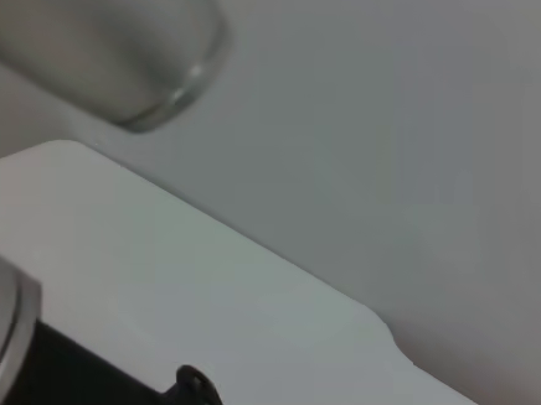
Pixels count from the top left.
depth of the point at (411, 224) (inches): 18.8
measured depth of the point at (432, 143) (inches): 17.3
point-to-point distance the point at (325, 88)–the point at (411, 224) (inches): 4.1
